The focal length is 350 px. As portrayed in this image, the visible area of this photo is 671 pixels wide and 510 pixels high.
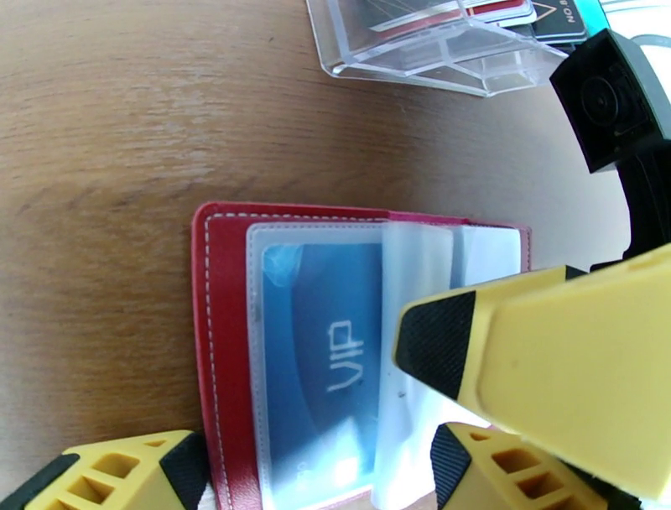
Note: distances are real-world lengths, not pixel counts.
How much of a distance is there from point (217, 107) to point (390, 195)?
0.175 feet

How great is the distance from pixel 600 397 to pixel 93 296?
91 mm

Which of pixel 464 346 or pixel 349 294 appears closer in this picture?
pixel 464 346

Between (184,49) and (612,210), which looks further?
(612,210)

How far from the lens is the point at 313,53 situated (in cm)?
8.3

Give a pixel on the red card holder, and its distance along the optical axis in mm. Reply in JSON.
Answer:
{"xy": [222, 336], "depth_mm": 76}

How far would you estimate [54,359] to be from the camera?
0.198ft

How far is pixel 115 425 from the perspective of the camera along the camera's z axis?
0.068m

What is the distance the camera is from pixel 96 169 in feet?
0.205

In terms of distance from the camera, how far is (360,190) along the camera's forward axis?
95mm

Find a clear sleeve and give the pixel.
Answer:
(416, 268)

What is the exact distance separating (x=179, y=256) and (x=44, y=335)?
39 mm

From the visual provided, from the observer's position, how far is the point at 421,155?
4.10 inches

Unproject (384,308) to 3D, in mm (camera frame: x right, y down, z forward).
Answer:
(17, 12, 94)

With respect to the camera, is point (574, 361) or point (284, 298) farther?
point (284, 298)

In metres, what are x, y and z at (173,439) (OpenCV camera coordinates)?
(-0.037, 0.044, 0.075)

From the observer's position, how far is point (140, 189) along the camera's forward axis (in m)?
0.068

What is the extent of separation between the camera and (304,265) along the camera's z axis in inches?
3.31

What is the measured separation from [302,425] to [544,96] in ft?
0.649
